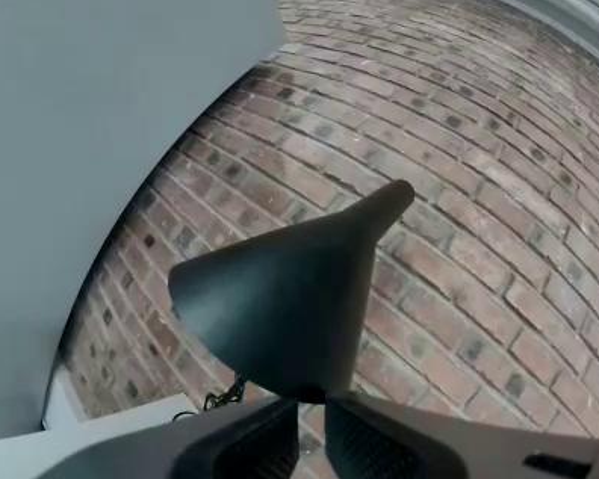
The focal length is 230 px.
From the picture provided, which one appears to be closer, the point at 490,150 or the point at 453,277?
the point at 453,277

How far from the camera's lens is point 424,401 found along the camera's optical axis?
0.254 metres

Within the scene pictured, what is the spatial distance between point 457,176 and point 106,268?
80.9 cm

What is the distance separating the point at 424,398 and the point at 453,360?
72 millimetres

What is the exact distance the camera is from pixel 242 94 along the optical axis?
0.563 meters

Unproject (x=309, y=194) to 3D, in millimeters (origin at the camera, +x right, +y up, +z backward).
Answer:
(17, 81, -412)

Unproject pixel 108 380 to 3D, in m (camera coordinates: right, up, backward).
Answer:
(-0.472, -0.314, -0.390)

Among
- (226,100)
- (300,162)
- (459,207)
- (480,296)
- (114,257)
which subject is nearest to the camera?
(480,296)

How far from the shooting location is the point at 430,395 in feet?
0.837

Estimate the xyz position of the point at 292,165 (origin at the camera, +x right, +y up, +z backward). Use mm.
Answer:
(-13, 143, -443)

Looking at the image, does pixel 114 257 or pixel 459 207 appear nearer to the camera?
pixel 459 207

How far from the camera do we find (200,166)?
50.7 cm

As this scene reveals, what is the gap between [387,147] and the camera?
1.341ft

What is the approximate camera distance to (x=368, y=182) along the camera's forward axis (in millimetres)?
394

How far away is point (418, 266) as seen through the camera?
0.326m

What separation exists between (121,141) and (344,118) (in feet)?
1.412

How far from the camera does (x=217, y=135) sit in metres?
0.529

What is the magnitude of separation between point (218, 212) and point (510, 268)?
20.96 inches

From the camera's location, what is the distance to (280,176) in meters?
0.441

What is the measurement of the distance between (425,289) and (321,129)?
36.3 cm

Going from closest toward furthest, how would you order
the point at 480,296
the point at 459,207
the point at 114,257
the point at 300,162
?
the point at 480,296 < the point at 459,207 < the point at 300,162 < the point at 114,257

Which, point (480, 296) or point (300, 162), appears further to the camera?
point (300, 162)

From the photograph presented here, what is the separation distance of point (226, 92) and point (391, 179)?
50.5 centimetres
